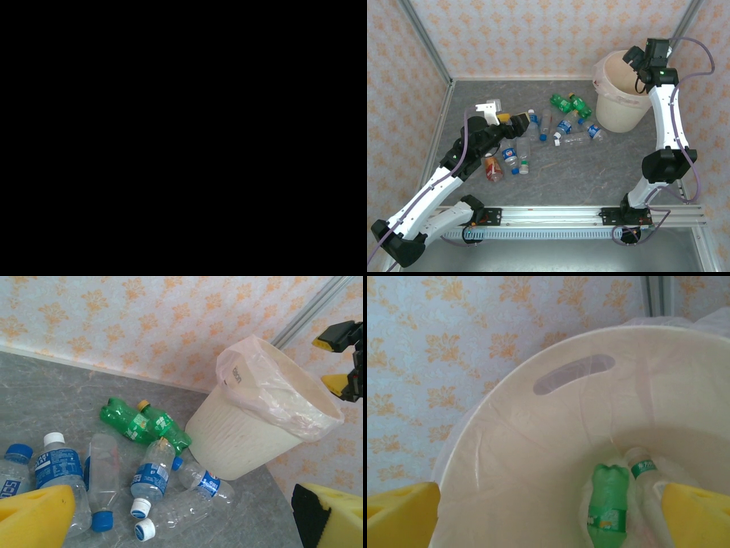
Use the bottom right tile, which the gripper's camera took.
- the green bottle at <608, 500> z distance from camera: 13.4 inches
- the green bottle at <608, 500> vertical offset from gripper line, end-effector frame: down: 7.9 inches
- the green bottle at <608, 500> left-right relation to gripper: right
